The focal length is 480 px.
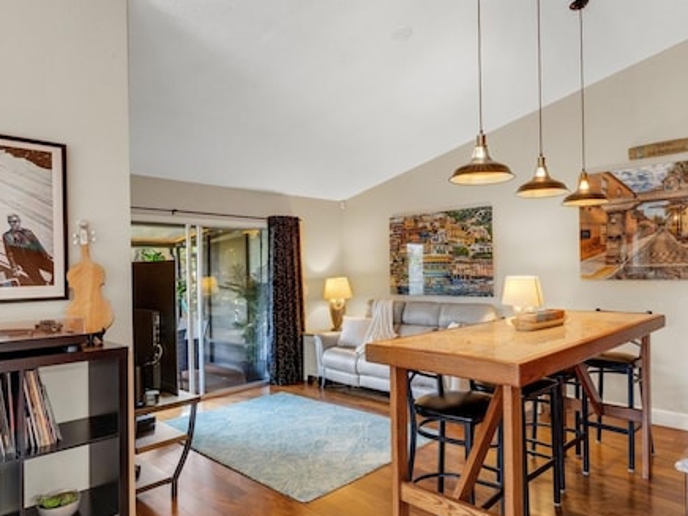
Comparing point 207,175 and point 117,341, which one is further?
point 207,175

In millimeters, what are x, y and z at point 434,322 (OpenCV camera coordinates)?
(1017, 721, 5289)

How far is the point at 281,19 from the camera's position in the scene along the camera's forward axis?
2.99m

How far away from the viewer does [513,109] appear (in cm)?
457

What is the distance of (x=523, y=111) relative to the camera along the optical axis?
181 inches

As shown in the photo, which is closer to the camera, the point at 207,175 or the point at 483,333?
the point at 483,333

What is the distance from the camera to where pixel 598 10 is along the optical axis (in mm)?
3323

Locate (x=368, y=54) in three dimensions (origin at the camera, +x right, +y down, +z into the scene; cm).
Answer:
(18, -146, 349)

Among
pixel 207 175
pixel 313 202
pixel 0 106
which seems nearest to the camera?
pixel 0 106

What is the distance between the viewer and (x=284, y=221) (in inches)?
232

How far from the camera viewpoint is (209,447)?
3874mm

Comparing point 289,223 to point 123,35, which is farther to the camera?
point 289,223

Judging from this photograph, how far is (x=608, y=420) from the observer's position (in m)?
3.97

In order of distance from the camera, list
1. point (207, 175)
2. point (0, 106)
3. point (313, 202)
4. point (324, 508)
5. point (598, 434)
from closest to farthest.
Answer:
point (0, 106)
point (324, 508)
point (598, 434)
point (207, 175)
point (313, 202)

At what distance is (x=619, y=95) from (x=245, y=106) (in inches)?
125

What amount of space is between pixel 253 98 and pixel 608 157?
3072 millimetres

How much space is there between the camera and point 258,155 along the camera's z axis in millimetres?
4868

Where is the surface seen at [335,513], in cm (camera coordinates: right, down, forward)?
(-4, 147, 275)

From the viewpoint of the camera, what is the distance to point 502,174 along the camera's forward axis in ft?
7.79

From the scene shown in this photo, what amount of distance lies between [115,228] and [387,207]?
396 centimetres

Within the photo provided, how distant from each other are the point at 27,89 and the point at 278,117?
2.17 m

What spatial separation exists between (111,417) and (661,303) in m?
4.06

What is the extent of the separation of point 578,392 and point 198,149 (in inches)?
151
